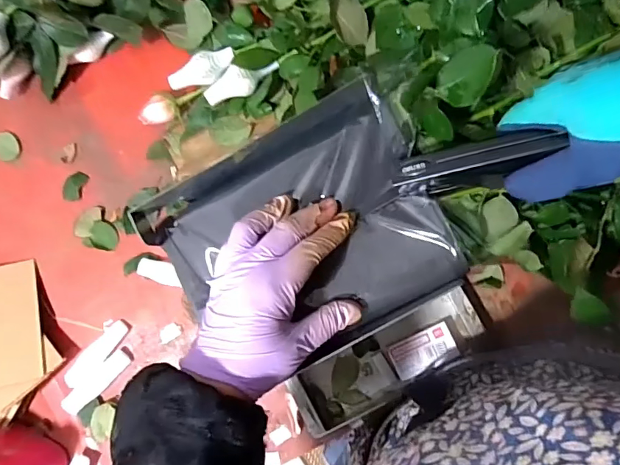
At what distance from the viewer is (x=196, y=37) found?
1.734 feet

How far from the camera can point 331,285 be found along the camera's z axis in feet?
1.167

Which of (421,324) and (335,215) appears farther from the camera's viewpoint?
(421,324)

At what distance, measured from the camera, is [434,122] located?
35.9cm

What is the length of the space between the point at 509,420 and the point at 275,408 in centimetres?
29.9

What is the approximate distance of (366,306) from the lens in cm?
34.9

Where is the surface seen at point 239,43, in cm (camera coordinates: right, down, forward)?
(-7.6, -20.4, 50.2)

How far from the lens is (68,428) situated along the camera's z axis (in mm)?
540

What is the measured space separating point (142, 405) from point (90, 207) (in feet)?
1.092

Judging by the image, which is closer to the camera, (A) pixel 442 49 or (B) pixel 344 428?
(A) pixel 442 49

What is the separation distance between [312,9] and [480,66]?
0.231 meters

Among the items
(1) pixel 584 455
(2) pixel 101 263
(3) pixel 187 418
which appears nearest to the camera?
(1) pixel 584 455

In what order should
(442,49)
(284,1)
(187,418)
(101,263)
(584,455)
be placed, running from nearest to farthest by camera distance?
(584,455)
(187,418)
(442,49)
(284,1)
(101,263)

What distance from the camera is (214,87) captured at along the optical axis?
1.599 ft

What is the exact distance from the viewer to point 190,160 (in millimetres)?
522

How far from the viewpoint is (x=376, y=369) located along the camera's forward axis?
498mm

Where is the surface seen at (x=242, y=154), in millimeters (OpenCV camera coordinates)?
(-51, -59, 356)

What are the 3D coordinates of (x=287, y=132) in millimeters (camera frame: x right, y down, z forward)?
(-18, -79, 367)

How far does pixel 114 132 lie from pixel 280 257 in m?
0.333

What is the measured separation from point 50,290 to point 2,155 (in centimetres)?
17.6

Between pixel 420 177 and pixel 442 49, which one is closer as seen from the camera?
pixel 420 177

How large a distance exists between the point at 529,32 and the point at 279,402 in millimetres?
433

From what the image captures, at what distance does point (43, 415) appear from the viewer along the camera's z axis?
0.541 m
